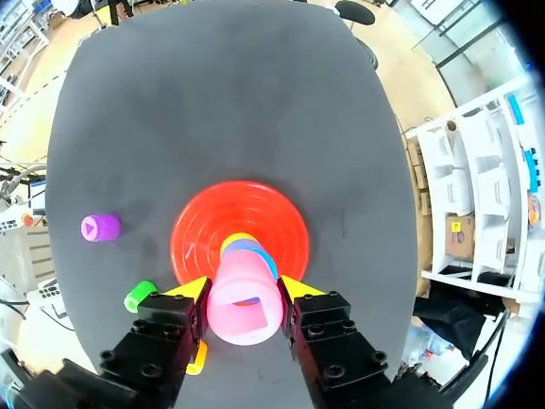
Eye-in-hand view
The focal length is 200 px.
depth order point (129, 316) vs point (273, 58) - farther: Point (273, 58)
point (342, 191) distance from viewpoint: 10.9 in
point (107, 290) range from camera: 7.8 in
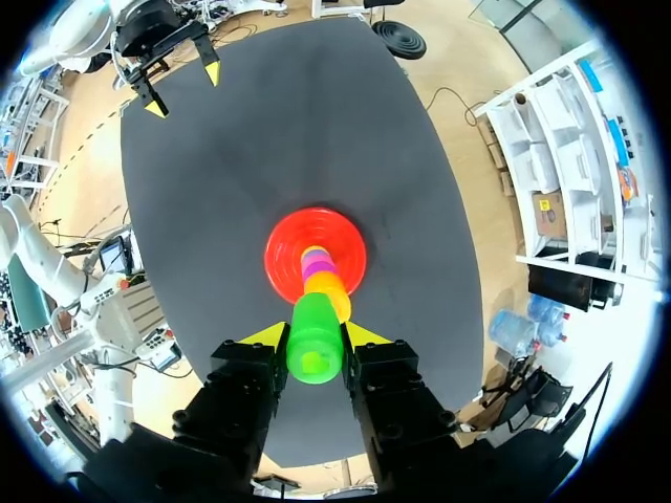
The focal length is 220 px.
depth order point (488, 224) vs the green cylinder at pixel (314, 357) - farther: Point (488, 224)
point (374, 262) distance from viewpoint: 15.2 in
point (361, 188) range from camera: 14.8 in
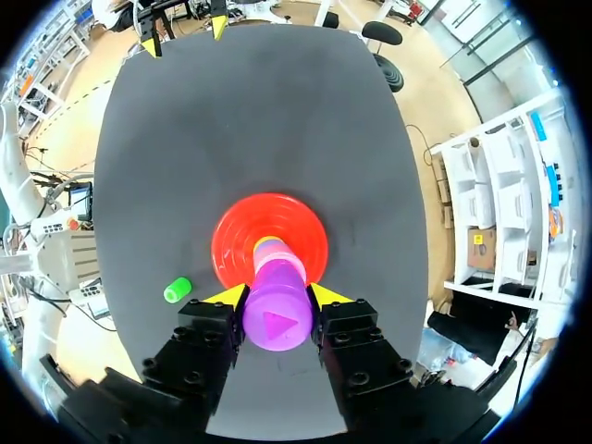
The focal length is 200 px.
depth order point (421, 268) vs point (300, 242) - farther: Point (421, 268)
point (165, 112) distance from viewpoint: 11.1 in
point (130, 170) range from camera: 10.6 in
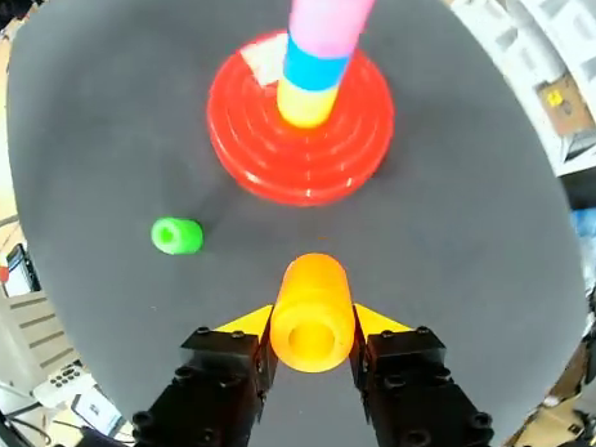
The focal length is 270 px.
depth order the green cylinder at pixel (176, 236) vs point (394, 394) - farther: The green cylinder at pixel (176, 236)
the orange cylinder at pixel (312, 312) distance from viewpoint: 3.5 in
point (515, 201) range from camera: 10.2 in
